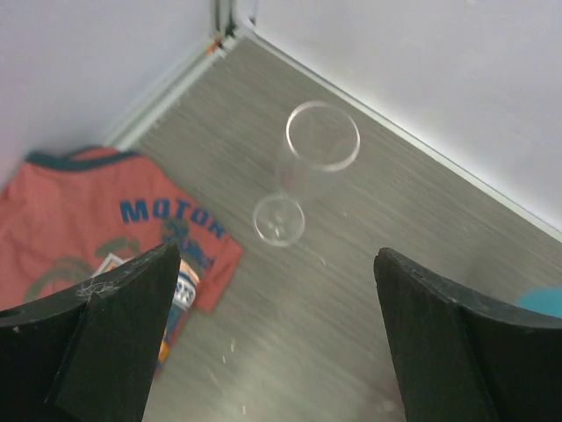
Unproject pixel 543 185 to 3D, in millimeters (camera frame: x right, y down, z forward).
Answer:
(360, -37, 468)

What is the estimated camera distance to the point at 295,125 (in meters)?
0.48

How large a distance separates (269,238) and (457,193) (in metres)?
0.28

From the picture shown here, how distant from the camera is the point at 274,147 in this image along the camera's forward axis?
46.9cm

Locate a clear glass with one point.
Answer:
[307,168]

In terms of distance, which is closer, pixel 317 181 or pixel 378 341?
pixel 378 341

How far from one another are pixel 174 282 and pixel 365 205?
1.172 feet

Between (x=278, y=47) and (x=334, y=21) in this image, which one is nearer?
(x=334, y=21)

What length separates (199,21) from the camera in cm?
50.2

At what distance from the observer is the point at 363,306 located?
0.42 m

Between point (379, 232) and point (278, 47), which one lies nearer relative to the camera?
point (379, 232)

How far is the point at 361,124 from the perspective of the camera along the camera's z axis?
0.50 metres

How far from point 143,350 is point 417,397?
88 millimetres

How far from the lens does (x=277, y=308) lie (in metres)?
0.40

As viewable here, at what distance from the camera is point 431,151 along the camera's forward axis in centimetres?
50.7

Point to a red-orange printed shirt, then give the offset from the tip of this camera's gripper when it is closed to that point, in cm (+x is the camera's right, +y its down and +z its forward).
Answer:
[114,229], offset (-17.8, 0.1, 22.1)

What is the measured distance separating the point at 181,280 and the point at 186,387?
11.3cm

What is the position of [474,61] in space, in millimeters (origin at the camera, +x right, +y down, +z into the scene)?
(221, -172, 389)

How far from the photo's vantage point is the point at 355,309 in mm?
415
